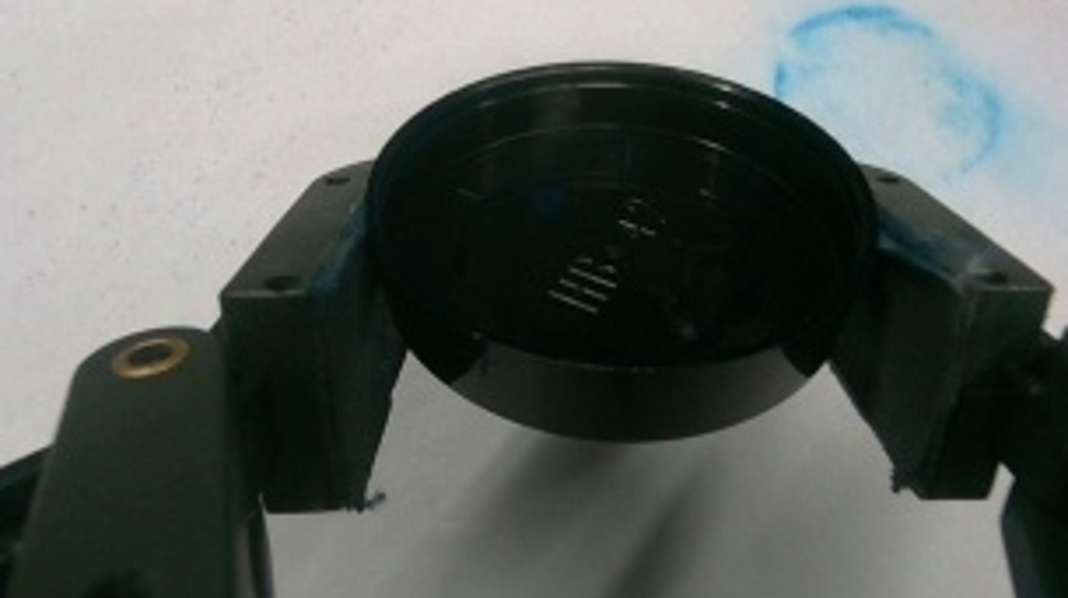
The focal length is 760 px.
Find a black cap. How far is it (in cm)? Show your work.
Pixel: (618, 250)
Edges: (369, 251), (870, 251)
Apparent span = 870 - 369 = 501 px
True span ≈ 5.7 cm
Distance = focal length × true span / apparent span = 760 × 5.7 / 501 = 8.6 cm
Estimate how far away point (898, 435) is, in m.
0.084
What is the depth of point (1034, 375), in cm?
7.4
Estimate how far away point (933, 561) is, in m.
0.116
